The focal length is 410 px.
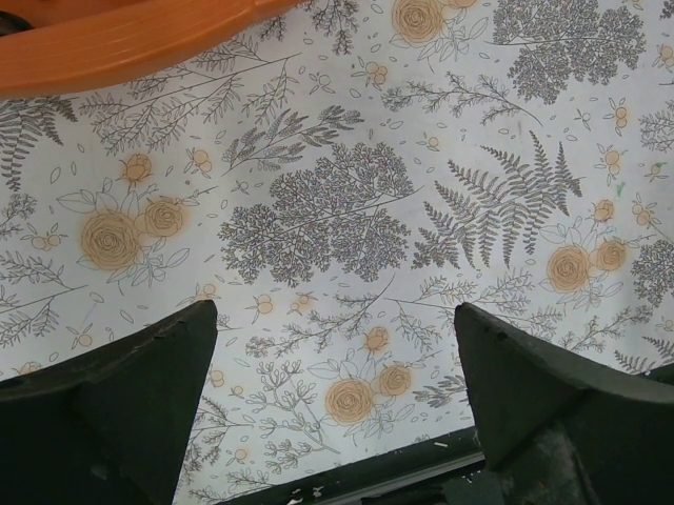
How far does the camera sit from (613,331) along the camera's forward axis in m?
0.359

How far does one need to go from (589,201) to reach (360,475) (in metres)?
0.301

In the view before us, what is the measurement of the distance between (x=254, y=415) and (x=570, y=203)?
31.1 centimetres

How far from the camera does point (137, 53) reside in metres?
0.183

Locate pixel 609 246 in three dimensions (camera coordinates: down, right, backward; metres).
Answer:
(-0.008, 0.232, -0.348)

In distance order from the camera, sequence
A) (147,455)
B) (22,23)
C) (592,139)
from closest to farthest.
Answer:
(147,455)
(22,23)
(592,139)

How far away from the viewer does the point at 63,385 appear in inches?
2.75

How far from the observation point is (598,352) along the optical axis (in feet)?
1.182

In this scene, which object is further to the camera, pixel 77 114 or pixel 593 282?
pixel 593 282

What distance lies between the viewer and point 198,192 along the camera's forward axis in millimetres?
299

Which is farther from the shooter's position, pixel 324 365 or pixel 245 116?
pixel 324 365

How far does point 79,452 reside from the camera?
71mm

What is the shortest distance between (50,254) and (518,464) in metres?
0.320

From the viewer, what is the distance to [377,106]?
0.308m

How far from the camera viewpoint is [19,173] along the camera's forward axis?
28.1 cm

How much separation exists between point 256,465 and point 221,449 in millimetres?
31

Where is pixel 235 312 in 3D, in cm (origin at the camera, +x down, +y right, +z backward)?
(4.3, -7.9, -31.3)

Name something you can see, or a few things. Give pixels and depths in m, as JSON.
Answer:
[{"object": "orange tray", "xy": [126, 42], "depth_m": 0.182}]
